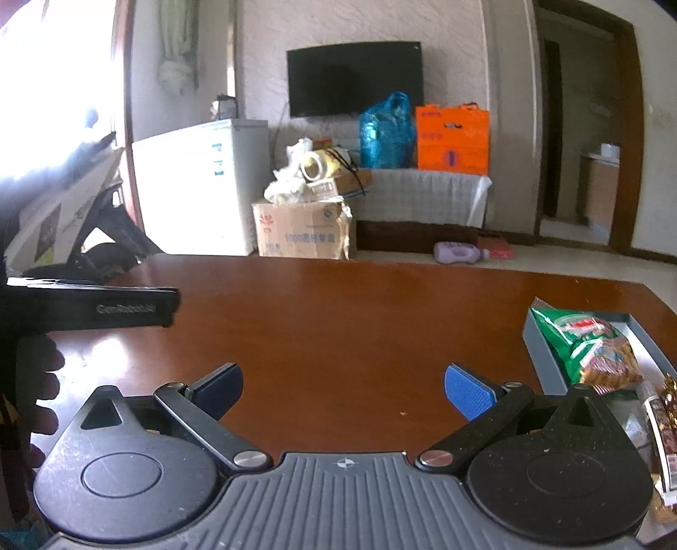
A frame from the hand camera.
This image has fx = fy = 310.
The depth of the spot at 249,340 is 0.38 meters.
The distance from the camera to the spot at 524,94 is 1.61 meters.
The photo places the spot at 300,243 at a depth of 1.62 meters.
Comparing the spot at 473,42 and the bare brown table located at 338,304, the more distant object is the spot at 473,42.
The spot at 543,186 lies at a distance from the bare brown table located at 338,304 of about 2.18 meters.
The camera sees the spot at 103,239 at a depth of 1.06 meters.
